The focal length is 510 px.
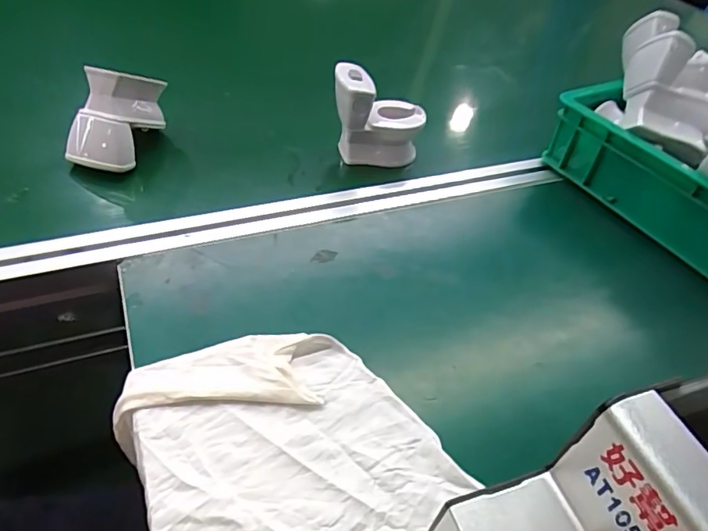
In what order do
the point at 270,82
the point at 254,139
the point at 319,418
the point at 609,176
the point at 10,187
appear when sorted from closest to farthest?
the point at 319,418 → the point at 10,187 → the point at 609,176 → the point at 270,82 → the point at 254,139

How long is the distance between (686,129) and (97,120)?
0.573m

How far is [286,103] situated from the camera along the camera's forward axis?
863 millimetres

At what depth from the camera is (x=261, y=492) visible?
1.016ft

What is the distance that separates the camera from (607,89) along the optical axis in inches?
22.65

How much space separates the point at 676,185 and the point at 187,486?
19.25 inches

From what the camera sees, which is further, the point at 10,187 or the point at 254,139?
the point at 254,139

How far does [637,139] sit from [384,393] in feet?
1.208

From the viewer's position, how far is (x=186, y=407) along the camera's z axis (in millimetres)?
340

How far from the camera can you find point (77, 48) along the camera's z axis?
88.7 centimetres

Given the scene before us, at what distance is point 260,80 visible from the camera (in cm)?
82.3

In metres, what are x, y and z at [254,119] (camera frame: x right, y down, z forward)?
(-0.171, -0.251, 0.874)

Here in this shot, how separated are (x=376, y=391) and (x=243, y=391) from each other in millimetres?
94

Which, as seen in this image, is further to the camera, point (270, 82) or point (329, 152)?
point (329, 152)

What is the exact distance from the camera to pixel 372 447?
1.112 ft

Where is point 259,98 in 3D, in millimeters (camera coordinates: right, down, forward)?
(-157, -277, 845)

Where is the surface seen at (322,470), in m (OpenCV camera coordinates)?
(-0.020, 0.130, 0.323)

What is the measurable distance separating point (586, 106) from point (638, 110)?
2.35 inches

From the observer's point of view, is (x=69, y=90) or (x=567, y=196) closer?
(x=567, y=196)

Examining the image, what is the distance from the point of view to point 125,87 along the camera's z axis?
498mm

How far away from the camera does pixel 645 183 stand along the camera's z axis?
1.683ft

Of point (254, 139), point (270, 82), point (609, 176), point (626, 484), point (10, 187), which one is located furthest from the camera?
point (254, 139)

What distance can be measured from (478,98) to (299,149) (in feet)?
1.116
